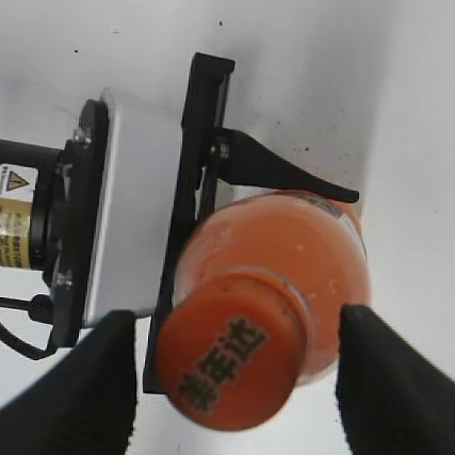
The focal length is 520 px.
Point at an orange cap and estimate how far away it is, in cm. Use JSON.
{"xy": [230, 348], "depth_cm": 10.2}
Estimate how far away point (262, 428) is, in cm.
35.6
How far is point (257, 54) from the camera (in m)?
0.334
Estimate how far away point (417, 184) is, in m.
0.328
